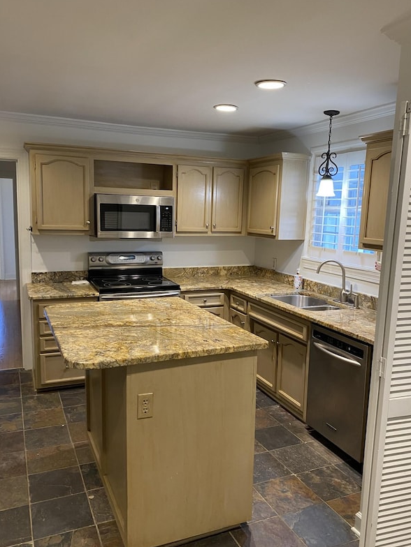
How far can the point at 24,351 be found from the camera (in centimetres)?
446

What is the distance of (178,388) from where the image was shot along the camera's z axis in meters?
2.06

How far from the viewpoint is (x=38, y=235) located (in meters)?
4.32

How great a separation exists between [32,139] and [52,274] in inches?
50.8

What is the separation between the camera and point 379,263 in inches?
135

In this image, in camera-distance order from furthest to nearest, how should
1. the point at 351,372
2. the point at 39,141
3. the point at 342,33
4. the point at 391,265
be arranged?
1. the point at 39,141
2. the point at 351,372
3. the point at 342,33
4. the point at 391,265

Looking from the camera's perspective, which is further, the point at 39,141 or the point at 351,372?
the point at 39,141

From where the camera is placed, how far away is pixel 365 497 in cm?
182

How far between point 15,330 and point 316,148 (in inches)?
170

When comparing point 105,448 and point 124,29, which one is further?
point 105,448

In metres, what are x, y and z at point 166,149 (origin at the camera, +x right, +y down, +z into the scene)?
(-0.41, -1.31, 4.74)

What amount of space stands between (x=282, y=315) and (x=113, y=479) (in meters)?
1.85

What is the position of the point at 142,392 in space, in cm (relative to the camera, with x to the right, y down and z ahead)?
(-28, 53, 198)

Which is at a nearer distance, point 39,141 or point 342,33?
point 342,33

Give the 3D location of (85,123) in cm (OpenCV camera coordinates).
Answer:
(-116, -145, 434)

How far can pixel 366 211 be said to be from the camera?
10.1 feet

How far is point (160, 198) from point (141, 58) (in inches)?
78.1

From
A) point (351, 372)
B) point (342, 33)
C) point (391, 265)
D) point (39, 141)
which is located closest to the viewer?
point (391, 265)

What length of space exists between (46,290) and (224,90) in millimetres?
2284

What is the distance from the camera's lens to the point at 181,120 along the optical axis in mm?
4133

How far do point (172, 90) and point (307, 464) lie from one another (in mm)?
2687

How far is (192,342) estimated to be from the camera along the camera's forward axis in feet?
7.02

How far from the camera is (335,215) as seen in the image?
3.99 meters
